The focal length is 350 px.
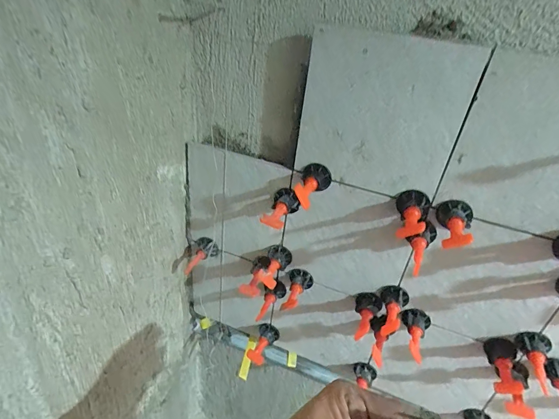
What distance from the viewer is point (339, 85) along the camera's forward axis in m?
0.328

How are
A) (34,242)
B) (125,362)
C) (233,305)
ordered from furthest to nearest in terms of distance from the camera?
(233,305) > (125,362) > (34,242)

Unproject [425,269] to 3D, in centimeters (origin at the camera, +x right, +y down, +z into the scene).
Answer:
(16.2, 6.7, 38.3)

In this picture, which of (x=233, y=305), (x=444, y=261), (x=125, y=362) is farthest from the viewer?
(x=233, y=305)

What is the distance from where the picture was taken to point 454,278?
1.235 feet

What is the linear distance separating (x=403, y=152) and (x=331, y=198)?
0.092 metres

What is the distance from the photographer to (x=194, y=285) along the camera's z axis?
554 millimetres

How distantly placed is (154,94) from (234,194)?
14.5 cm

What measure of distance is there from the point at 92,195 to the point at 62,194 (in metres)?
0.030

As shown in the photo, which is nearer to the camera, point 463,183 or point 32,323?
point 32,323

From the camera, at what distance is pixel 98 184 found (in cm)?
31.7

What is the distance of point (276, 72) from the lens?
365 mm

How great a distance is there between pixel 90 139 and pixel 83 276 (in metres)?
0.129

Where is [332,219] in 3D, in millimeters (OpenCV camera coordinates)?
(61, 11, 399)

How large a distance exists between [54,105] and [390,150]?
0.950 ft

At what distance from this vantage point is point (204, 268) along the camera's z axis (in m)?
0.517

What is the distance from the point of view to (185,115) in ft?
1.349

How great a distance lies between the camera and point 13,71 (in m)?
0.228

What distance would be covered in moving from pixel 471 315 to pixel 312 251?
0.193m

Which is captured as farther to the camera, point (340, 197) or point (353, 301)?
point (353, 301)

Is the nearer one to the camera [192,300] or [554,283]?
[554,283]

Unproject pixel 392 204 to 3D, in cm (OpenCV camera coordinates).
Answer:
(11.9, -0.5, 36.4)

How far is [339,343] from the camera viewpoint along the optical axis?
0.486m
